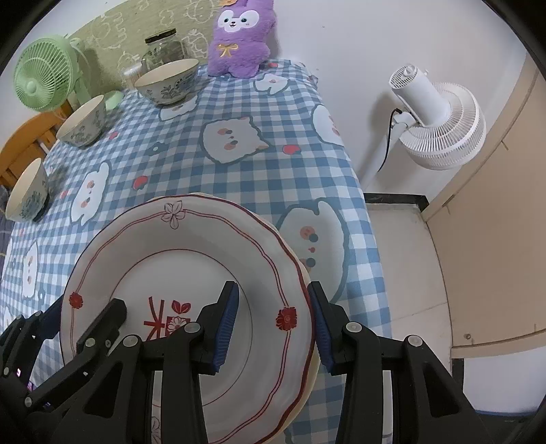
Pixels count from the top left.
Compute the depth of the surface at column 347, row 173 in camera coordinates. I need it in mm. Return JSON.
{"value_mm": 226}
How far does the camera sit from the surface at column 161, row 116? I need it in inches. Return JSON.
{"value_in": 11.4}
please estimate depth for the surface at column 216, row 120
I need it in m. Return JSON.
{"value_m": 0.272}
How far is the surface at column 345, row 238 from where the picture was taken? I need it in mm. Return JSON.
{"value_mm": 190}
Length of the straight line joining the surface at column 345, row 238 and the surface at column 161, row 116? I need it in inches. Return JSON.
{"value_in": 13.9}
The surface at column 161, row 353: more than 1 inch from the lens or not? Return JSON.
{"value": true}
